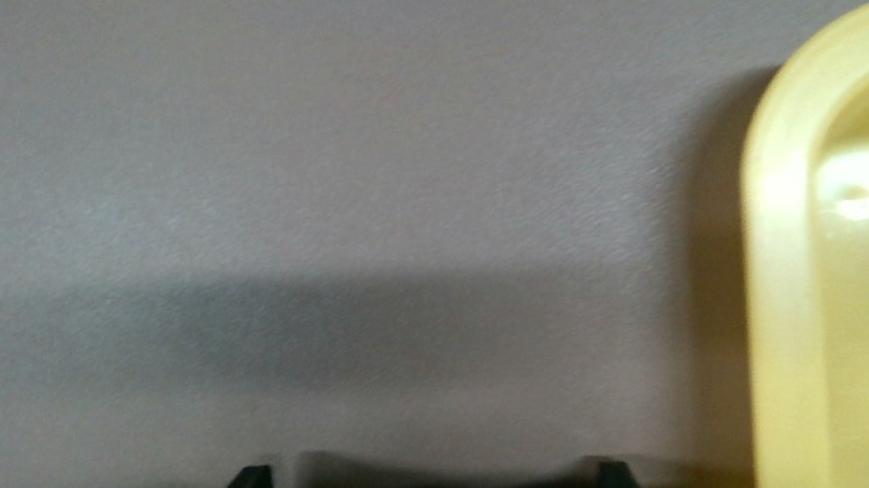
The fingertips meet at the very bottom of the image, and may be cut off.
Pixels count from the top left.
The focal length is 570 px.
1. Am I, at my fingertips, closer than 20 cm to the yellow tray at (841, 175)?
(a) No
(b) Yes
(b)
